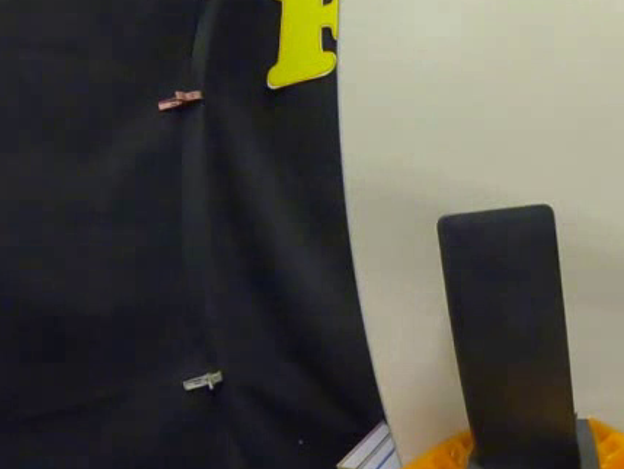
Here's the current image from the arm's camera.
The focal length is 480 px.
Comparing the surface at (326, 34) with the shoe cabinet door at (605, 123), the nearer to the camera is the shoe cabinet door at (605, 123).
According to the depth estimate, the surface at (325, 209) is 101.5cm from the camera.
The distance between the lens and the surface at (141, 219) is 108.5cm.
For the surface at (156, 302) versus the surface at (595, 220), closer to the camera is the surface at (595, 220).
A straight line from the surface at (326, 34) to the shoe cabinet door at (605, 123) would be 99.0cm long.
